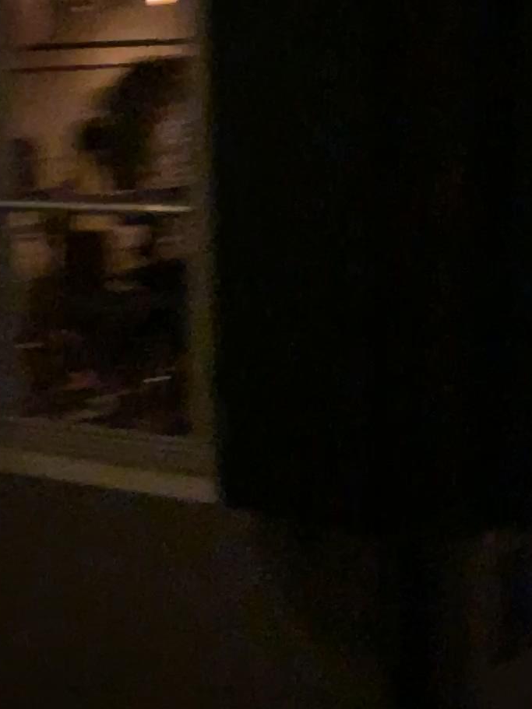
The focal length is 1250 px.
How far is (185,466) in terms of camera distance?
2.52 metres

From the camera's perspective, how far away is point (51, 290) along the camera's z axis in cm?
290

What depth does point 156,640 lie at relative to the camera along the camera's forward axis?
100 inches

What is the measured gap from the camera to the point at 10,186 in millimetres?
2744

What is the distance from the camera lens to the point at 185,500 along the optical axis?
245cm

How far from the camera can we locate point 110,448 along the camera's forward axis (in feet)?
8.69
